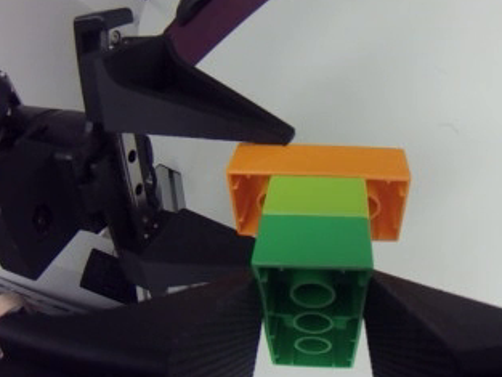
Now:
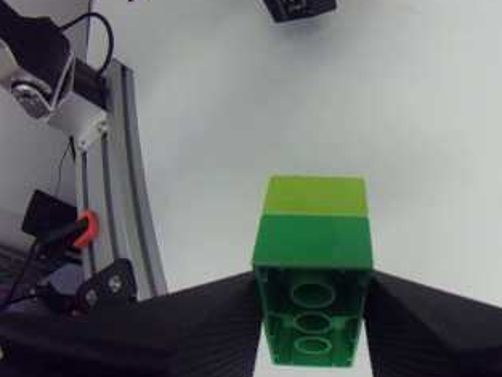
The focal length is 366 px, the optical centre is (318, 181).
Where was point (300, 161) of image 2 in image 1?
hidden
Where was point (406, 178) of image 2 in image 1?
hidden
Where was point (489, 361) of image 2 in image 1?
on the gripper
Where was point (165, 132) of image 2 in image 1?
hidden
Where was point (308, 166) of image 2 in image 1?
hidden
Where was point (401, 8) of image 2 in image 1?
[440, 127]
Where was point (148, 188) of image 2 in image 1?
hidden
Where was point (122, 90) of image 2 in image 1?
[172, 199]
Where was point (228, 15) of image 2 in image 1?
hidden
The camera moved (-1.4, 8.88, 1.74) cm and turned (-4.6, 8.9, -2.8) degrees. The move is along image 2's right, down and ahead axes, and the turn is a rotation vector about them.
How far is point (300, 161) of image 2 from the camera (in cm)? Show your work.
Match in image 1: hidden, so can't triangulate
Estimated depth ≈ 29.3 cm
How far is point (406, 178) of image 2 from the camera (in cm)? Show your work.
Match in image 1: hidden, so can't triangulate
Estimated depth ≈ 25.6 cm
